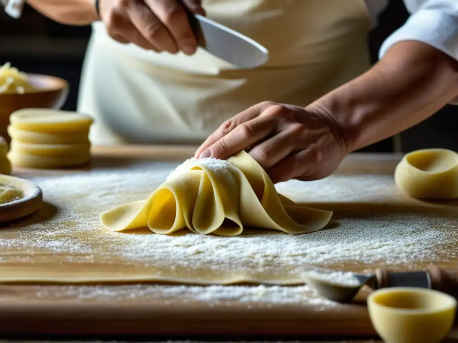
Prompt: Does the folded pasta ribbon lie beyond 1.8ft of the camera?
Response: Yes.

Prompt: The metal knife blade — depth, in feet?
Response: Roughly 4.1ft.

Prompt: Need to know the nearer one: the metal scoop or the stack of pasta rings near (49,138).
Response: The metal scoop.

